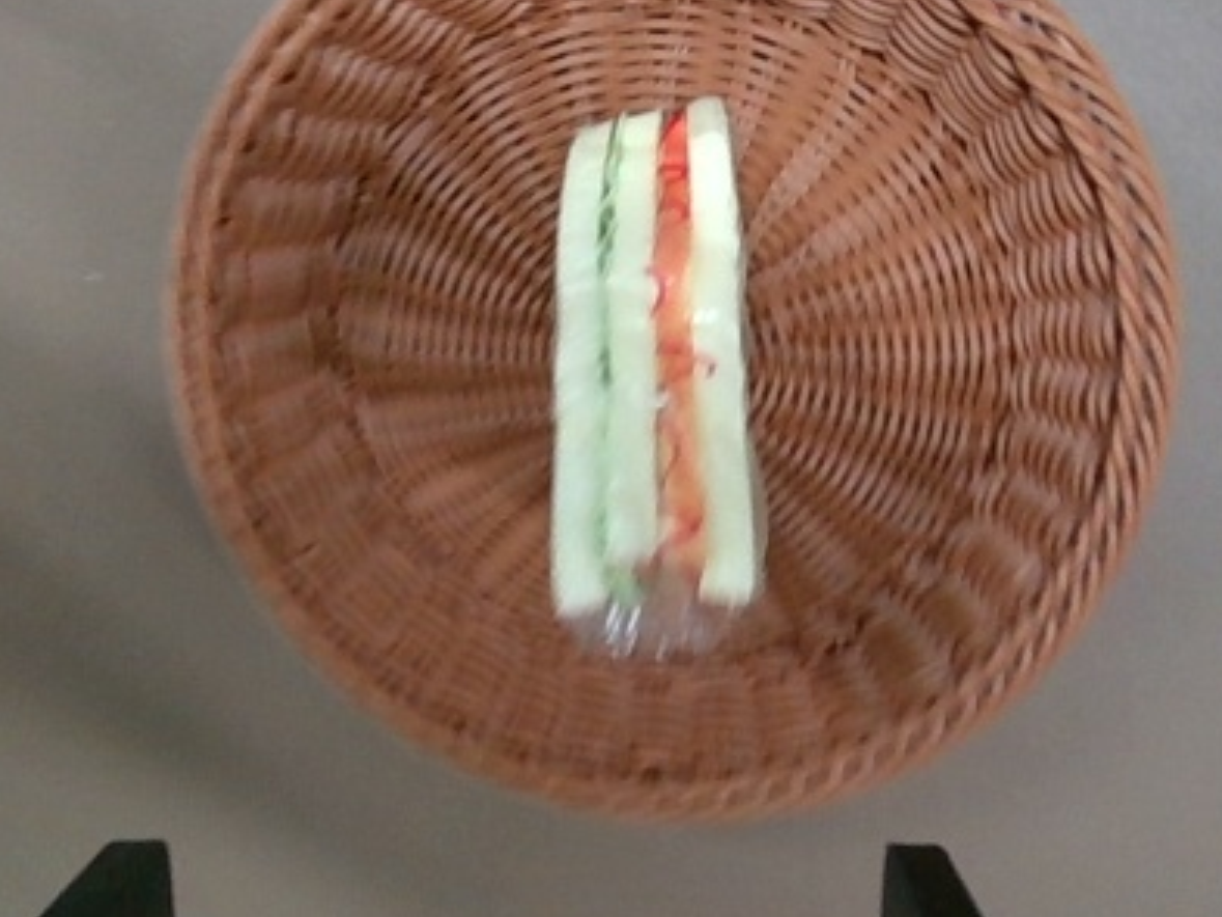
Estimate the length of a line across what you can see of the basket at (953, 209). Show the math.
Physical span ≈ 29.0 cm
Edge pixels: (193, 160), (1151, 479)
Span in pixels = √((1151 - 193)² + (479 - 160)²) = 1010 px
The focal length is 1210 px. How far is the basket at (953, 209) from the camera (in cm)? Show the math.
Distance = focal length × physical span / span in pixels = 1210 × 29.0 / 1010 = 34.7 cm
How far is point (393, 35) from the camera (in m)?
0.353
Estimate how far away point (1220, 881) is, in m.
0.440
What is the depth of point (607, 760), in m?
0.404
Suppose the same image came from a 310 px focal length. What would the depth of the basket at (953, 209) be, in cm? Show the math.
Distance = focal length × physical span / span in pixels = 310 × 29.0 / 1010 = 8.9 cm
